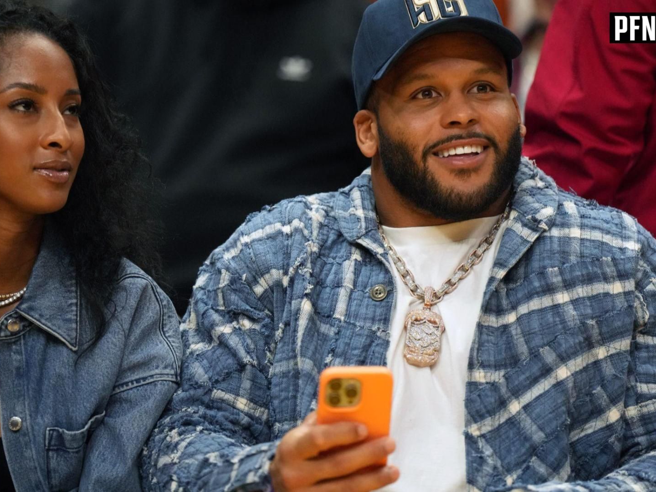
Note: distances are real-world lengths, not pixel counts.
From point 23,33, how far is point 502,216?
122 centimetres

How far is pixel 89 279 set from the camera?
5.23 metres

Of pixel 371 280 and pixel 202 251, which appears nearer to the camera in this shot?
pixel 371 280

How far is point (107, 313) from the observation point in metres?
5.15

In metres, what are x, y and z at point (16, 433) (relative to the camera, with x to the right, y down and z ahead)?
(-0.69, 0.41, 4.85)

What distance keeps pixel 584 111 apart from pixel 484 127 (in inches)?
27.7

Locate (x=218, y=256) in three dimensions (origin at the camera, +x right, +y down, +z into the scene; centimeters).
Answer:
(-27, 2, 533)

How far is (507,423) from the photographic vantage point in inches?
190

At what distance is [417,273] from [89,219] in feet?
2.75

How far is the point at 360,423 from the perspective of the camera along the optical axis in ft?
12.7

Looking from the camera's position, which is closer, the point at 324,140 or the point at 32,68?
the point at 32,68

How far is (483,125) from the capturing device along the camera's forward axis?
505 centimetres

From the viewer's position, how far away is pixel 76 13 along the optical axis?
6218 millimetres

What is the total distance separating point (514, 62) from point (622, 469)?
4.46m

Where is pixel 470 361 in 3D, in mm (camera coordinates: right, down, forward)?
(317, 255, 4889)

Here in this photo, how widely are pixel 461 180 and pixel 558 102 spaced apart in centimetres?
81

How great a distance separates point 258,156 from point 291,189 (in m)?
0.13

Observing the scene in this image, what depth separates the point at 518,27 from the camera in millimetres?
9005

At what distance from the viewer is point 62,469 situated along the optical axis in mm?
4914

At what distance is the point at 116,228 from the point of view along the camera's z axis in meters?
5.44
